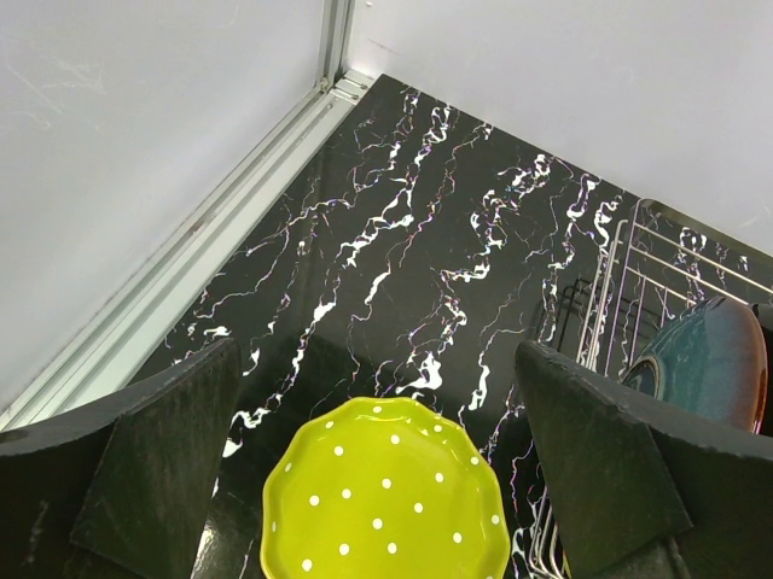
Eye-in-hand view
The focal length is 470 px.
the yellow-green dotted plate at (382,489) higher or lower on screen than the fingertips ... lower
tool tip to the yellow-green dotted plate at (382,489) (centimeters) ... 26.8
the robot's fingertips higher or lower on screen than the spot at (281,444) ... higher
